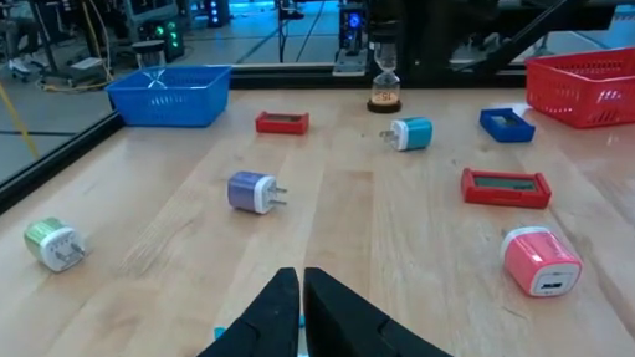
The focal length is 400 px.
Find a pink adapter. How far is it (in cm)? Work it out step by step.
Location: (544, 268)
Edge pixels: (519, 282), (559, 240)
Size in the image = √((559 − 519)² + (282 − 240)²) = 58 px
Physical size ≈ 3.5 cm
Distance from the camera = focal length × physical size ÷ size in the image = 400 × 3.5 ÷ 58 = 24.1 cm
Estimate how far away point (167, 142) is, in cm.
51.3
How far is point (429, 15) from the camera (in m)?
0.564
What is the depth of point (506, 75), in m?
0.580
